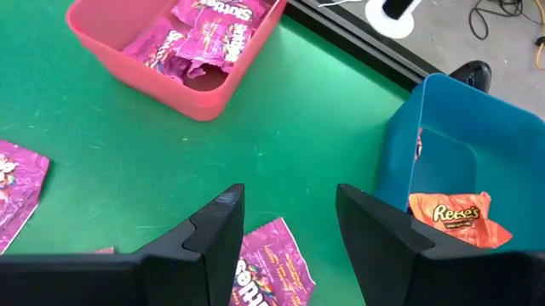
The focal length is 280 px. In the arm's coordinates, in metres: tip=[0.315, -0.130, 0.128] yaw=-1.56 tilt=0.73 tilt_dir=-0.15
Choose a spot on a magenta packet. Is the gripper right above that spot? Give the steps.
Magenta packet: at (265, 268)
Going straight down, the gripper lands at: (263, 230)
Offset right in the image ~ 0.001 m
Offset up in the image ~ -0.029 m
Image right, in the arm's axes = (cos(yaw), sin(yaw)) = (cos(-1.56), sin(-1.56)) = (0.011, -1.000)
Image up, in the arm's axes = (-sin(yaw), cos(yaw)) = (1.000, 0.011)
Move = offset right * image right + offset up * image up = 0.001 * (0.011, -1.000) + (-0.029) * (1.000, 0.011) = (-0.029, -0.001) m
Target = tip + move = (0.315, -0.130) + (-0.029, -0.001) = (0.286, -0.131) m
Distance to move = sqrt((-0.029)**2 + (-0.001)**2) = 0.029 m
Lined up (within 0.02 m)? 0.029 >= 0.02, so no
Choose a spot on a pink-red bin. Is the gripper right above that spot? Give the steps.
Pink-red bin: at (169, 83)
Going straight down, the gripper lands at: (263, 230)
Offset right in the image ~ -0.076 m
Offset up in the image ~ 0.095 m
Image right, in the arm's axes = (cos(yaw), sin(yaw)) = (cos(-1.56), sin(-1.56)) = (0.011, -1.000)
Image up, in the arm's axes = (-sin(yaw), cos(yaw)) = (1.000, 0.011)
Move = offset right * image right + offset up * image up = -0.076 * (0.011, -1.000) + 0.095 * (1.000, 0.011) = (0.094, 0.077) m
Target = tip + move = (0.315, -0.130) + (0.094, 0.077) = (0.409, -0.053) m
Distance to move = sqrt(0.094**2 + 0.077**2) = 0.122 m
Lined up (within 0.02 m)? 0.122 >= 0.02, so no
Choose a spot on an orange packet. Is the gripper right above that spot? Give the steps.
Orange packet: at (450, 212)
Going straight down, the gripper lands at: (263, 230)
Offset right in the image ~ 0.171 m
Offset up in the image ~ 0.017 m
Image right, in the arm's axes = (cos(yaw), sin(yaw)) = (cos(-1.56), sin(-1.56)) = (0.011, -1.000)
Image up, in the arm's axes = (-sin(yaw), cos(yaw)) = (1.000, 0.011)
Move = offset right * image right + offset up * image up = 0.171 * (0.011, -1.000) + 0.017 * (1.000, 0.011) = (0.019, -0.171) m
Target = tip + move = (0.315, -0.130) + (0.019, -0.171) = (0.334, -0.301) m
Distance to move = sqrt(0.019**2 + (-0.171)**2) = 0.172 m
Lined up (within 0.02 m)? 0.172 >= 0.02, so no
